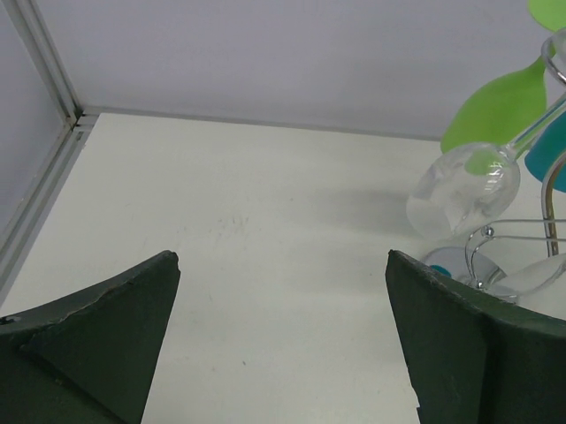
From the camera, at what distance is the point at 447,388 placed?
0.305 ft

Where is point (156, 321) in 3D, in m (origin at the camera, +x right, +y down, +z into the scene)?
(-0.045, 0.038, 0.122)

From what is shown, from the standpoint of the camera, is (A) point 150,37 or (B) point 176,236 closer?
(B) point 176,236

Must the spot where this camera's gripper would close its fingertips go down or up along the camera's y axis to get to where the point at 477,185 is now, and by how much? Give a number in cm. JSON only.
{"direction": "up", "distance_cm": 4.2}

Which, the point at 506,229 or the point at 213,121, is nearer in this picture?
the point at 506,229

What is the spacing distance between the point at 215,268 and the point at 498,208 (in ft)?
1.095

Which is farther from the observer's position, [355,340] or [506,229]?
[506,229]

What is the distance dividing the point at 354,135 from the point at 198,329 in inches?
17.95

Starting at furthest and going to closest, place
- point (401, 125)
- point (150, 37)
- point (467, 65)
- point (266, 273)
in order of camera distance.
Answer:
point (401, 125), point (467, 65), point (150, 37), point (266, 273)

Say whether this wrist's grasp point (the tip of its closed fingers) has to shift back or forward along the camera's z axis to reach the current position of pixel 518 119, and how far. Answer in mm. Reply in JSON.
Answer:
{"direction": "forward", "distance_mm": 172}

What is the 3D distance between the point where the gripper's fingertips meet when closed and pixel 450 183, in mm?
213

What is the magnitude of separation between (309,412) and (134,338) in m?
0.330

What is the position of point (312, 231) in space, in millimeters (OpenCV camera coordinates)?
(44, 25, 521)

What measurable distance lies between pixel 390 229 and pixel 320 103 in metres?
0.279

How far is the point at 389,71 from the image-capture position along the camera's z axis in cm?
60.5

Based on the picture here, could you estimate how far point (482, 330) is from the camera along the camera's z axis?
7.6cm

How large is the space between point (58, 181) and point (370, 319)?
517 millimetres

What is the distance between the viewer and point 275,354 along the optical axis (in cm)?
40.7

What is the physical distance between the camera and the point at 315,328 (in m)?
0.432

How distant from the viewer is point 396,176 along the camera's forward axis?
61.4 centimetres

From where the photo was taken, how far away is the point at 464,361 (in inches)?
3.28

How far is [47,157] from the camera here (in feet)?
1.949

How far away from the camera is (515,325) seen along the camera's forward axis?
68 millimetres

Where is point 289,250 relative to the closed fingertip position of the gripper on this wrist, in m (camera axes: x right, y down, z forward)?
(0.009, 0.032, 0.347)

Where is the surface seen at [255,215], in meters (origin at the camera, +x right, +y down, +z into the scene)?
(-0.043, 0.001, 0.527)

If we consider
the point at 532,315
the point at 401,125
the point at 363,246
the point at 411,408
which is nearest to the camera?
the point at 532,315

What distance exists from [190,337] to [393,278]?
33.2 centimetres
